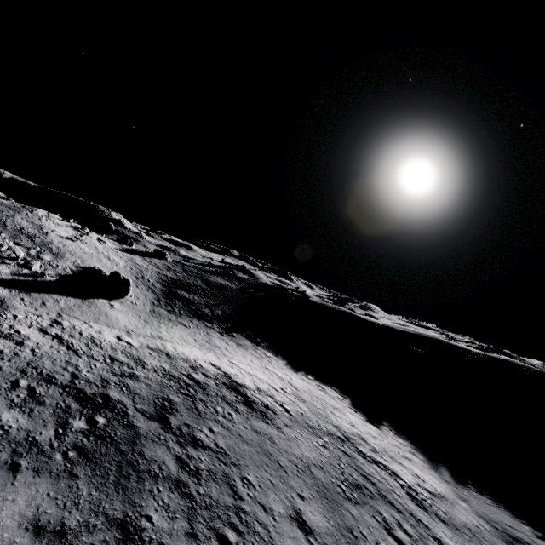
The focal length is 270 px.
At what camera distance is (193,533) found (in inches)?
381

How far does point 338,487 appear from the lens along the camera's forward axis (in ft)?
47.3

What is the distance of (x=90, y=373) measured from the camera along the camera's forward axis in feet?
53.9

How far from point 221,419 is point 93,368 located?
867 cm

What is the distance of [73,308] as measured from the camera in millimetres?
24891

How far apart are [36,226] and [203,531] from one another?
4062 cm

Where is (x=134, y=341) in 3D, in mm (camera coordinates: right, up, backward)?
(-11860, -5912, -23500)

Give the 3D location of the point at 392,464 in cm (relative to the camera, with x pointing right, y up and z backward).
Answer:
(821, -1318, -1870)

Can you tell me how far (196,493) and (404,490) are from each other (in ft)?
42.4

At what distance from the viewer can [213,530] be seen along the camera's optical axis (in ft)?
32.8

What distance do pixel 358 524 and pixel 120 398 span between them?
13.5 metres

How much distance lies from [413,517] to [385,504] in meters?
1.59

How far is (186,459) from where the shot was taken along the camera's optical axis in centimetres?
1261

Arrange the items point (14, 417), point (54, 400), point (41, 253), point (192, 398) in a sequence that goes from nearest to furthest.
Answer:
point (14, 417), point (54, 400), point (192, 398), point (41, 253)

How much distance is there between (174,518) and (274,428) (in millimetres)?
8312

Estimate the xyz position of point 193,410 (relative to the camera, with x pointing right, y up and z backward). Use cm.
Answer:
(-469, -824, -1622)

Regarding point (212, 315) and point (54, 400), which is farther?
point (212, 315)

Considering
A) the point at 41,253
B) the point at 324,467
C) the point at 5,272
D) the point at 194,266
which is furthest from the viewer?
the point at 194,266

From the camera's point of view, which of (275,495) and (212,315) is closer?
(275,495)

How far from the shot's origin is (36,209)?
39.8m

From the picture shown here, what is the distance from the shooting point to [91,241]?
42344 millimetres

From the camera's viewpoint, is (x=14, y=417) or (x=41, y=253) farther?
(x=41, y=253)

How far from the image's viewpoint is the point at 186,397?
17.3 m
